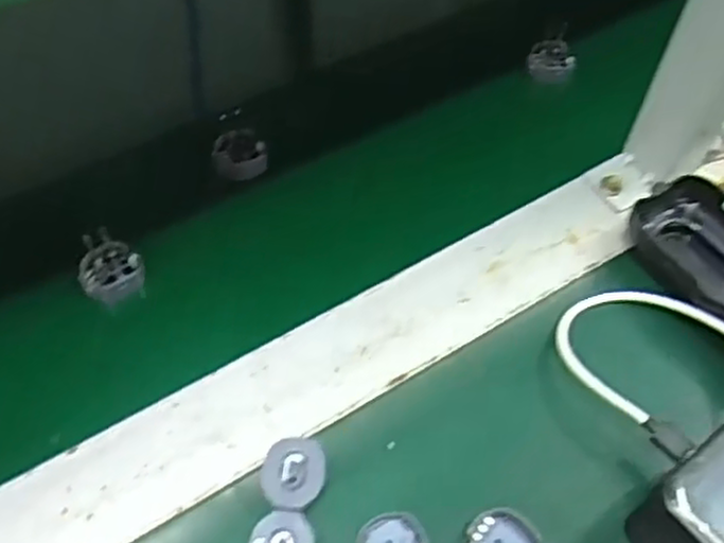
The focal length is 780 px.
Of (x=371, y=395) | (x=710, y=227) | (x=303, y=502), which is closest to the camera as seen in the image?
(x=303, y=502)

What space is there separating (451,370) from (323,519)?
0.088 metres

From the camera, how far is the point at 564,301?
1.231ft

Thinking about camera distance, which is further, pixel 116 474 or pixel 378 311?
pixel 378 311

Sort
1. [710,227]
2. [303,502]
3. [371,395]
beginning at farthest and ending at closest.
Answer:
[710,227] → [371,395] → [303,502]

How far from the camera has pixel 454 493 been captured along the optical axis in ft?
1.087

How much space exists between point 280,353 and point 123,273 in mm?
90

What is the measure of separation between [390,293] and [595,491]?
0.130m

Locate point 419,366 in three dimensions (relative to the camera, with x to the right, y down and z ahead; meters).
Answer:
(0.026, 0.044, 0.360)

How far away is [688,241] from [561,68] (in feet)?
0.461

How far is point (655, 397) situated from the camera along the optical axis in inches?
13.16

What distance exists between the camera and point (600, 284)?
37.8cm

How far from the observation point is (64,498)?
32.5cm

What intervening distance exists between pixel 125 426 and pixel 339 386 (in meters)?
0.095

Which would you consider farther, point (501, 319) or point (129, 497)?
point (501, 319)

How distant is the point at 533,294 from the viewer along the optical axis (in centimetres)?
38.1

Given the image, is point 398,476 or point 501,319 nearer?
point 398,476

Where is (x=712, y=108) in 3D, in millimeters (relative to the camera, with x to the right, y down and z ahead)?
(171, -79, 377)

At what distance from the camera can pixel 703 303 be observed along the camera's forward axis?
1.171ft

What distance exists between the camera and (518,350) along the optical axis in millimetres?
366

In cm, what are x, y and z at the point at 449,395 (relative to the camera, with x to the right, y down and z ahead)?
(4.0, 5.6, 35.4)

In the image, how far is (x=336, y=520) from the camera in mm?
323

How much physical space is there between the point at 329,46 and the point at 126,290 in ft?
2.232
